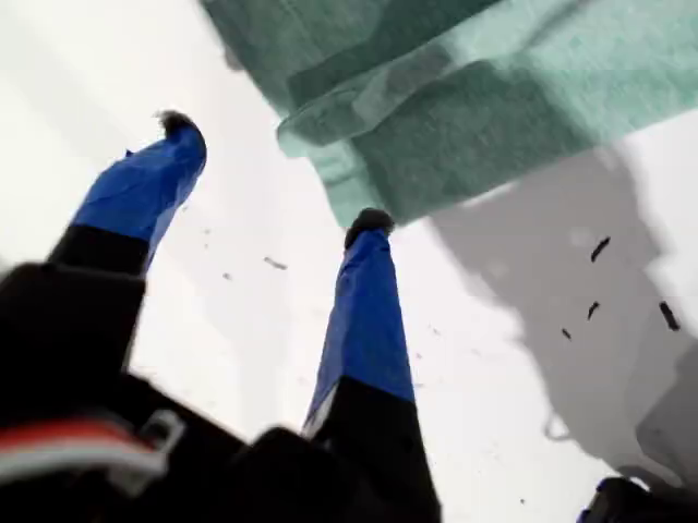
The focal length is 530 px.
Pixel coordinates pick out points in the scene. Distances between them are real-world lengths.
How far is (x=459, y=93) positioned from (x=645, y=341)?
0.418 feet

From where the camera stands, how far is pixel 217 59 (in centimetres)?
17.6

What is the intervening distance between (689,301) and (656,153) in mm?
66

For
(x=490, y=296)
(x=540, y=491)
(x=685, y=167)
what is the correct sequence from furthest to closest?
(x=540, y=491) → (x=490, y=296) → (x=685, y=167)

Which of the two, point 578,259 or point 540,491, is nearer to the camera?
point 578,259

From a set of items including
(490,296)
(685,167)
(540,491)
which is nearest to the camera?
(685,167)

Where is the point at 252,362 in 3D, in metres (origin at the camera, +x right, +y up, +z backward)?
(-0.055, -0.059, -0.315)

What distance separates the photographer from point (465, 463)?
31.6 cm

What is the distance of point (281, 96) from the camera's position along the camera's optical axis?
18.0 centimetres

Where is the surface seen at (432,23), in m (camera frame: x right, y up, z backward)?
(0.024, 0.067, -0.150)

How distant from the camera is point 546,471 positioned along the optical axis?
0.297 metres

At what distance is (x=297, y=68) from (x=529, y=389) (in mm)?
182

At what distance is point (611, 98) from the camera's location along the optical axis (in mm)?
151

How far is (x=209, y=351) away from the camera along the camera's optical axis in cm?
32.1

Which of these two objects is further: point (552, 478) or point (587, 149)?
point (552, 478)

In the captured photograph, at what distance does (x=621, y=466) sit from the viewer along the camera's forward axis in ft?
0.900

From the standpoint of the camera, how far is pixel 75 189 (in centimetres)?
24.8

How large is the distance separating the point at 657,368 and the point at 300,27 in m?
0.192

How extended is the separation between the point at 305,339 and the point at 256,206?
9.0cm

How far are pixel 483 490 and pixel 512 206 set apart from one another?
21.5 centimetres

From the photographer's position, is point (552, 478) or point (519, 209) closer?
point (519, 209)

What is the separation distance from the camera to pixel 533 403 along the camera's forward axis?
0.263 metres

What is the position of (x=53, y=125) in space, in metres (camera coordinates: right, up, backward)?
(-0.119, 0.056, -0.222)
